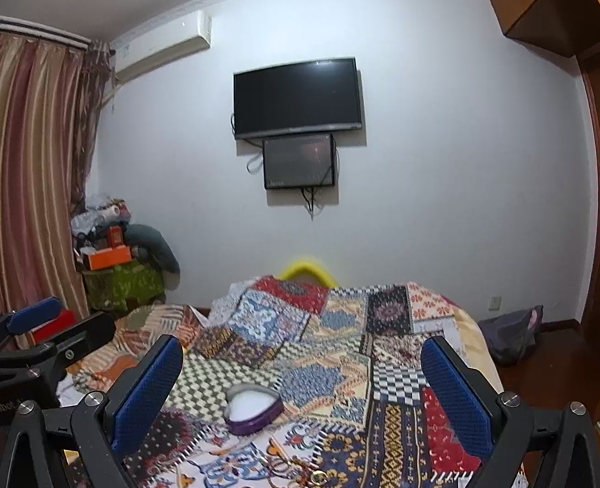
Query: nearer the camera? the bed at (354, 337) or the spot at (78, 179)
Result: The bed at (354, 337).
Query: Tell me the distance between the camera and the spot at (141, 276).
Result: 162.4 cm.
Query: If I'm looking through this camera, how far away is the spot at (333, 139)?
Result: 149.6 cm.
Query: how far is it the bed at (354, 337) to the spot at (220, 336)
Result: 33.9 cm.
